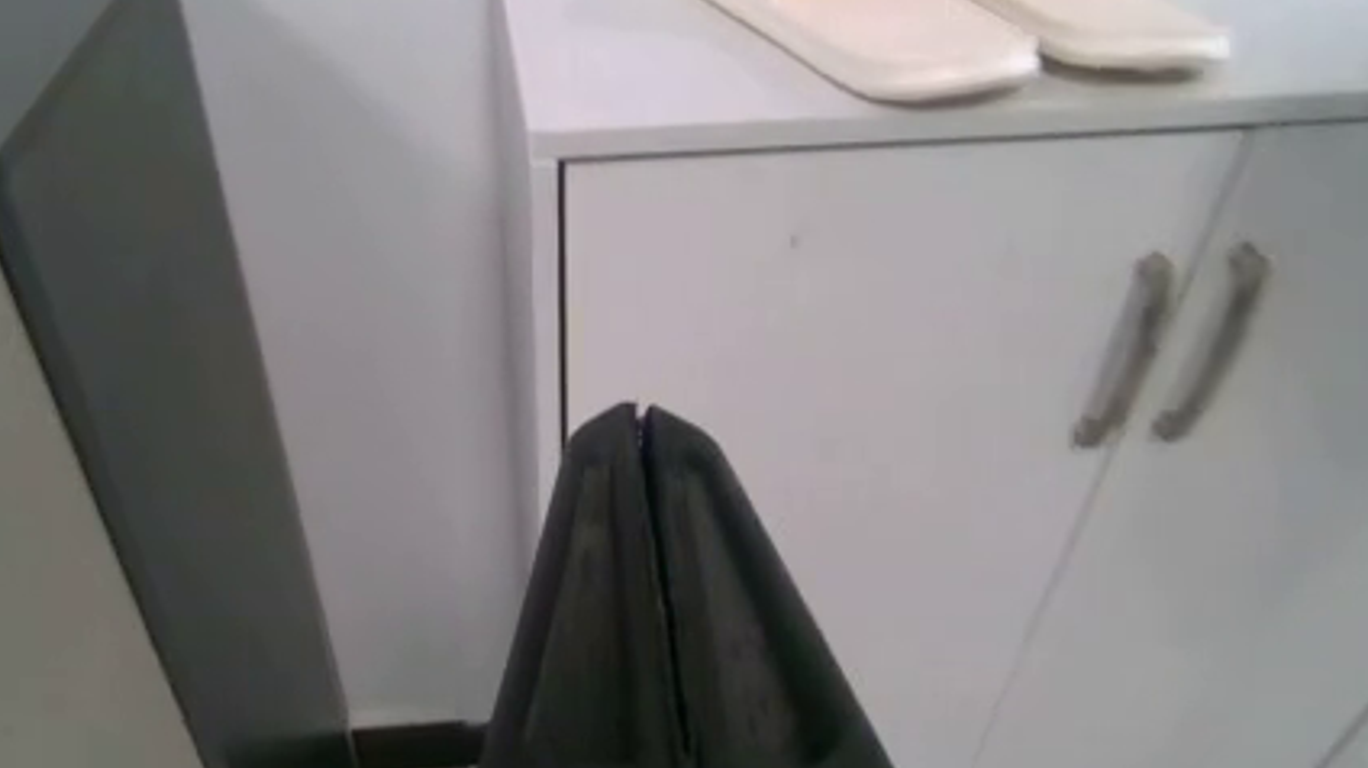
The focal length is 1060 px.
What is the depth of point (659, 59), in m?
0.422
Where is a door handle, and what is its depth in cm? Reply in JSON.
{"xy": [1250, 266], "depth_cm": 42.7}
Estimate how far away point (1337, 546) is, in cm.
55.3
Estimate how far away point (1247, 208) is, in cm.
41.7
